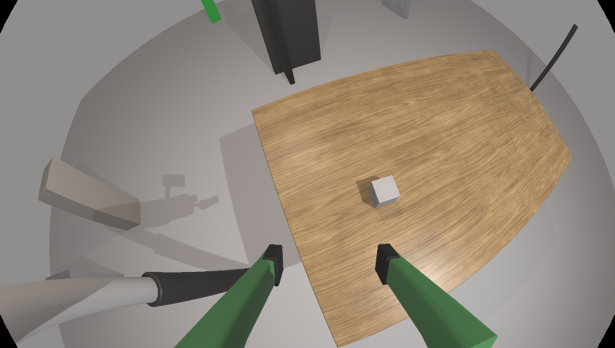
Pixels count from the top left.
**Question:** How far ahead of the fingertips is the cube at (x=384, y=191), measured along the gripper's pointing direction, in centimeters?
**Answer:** 23.4 centimeters or so.

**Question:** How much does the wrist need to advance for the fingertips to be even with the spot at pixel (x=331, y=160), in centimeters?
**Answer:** Something like 31.8 centimeters.

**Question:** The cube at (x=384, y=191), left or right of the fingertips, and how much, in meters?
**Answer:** Approximately 0.113 meters to the right.

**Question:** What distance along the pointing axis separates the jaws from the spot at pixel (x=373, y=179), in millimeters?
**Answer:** 291 millimeters or so.

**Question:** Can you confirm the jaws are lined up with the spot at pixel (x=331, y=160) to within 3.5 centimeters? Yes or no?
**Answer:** no

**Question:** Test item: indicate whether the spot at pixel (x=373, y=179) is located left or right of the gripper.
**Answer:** Right.

